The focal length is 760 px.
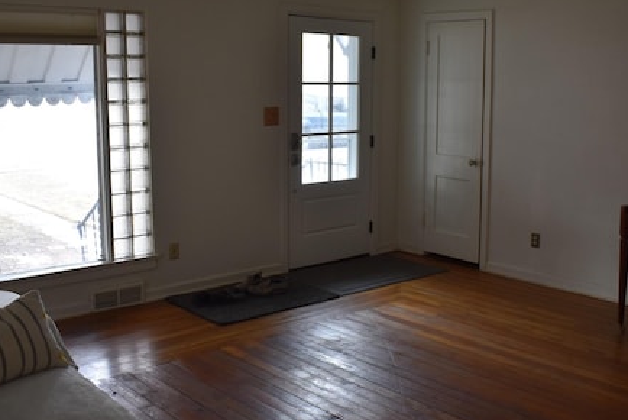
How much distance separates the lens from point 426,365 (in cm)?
400

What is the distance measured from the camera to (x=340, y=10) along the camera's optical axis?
5.81 meters

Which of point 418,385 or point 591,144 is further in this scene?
point 591,144

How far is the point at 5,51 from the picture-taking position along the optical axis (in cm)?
505

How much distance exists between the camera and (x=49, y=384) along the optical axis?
2679 millimetres

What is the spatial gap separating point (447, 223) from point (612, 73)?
1800 mm

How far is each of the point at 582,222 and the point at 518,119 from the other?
2.92ft

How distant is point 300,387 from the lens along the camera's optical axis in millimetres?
3726

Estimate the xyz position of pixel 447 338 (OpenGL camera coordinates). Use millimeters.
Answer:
(778, -743, -4415)

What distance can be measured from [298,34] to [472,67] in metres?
1.36

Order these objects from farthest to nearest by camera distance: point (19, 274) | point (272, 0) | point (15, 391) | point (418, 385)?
point (272, 0) → point (19, 274) → point (418, 385) → point (15, 391)

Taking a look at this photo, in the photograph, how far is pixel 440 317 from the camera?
478 cm

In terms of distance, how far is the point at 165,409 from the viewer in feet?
11.4

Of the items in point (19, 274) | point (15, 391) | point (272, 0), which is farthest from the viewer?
point (272, 0)

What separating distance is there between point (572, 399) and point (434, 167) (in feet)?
9.51

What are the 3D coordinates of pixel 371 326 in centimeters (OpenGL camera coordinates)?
(35, -71, -463)

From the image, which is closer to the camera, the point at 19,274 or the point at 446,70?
the point at 19,274

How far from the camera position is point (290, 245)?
230 inches

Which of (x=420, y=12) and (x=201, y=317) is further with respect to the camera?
(x=420, y=12)

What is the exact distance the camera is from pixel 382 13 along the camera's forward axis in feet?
20.1

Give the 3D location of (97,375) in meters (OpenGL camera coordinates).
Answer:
(-1.08, -0.83, -3.88)

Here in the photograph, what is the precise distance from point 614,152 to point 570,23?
37.0 inches

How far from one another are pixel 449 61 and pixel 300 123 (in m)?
1.30
